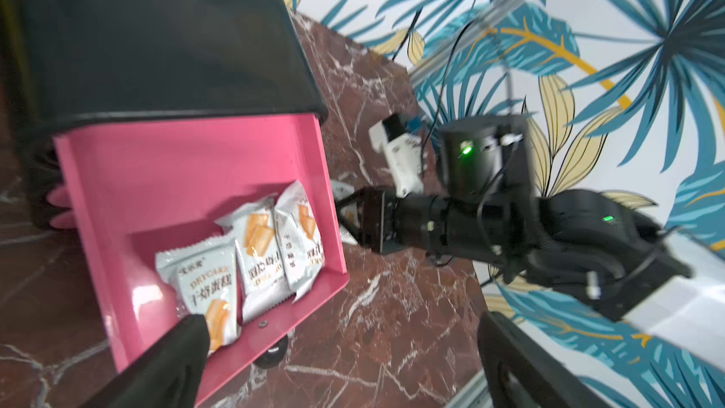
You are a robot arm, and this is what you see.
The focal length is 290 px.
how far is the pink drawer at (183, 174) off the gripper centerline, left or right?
Left: 113mm.
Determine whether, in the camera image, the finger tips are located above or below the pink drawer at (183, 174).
Below.
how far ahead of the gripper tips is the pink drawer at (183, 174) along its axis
115mm.
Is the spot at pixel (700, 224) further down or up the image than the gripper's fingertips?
Up.
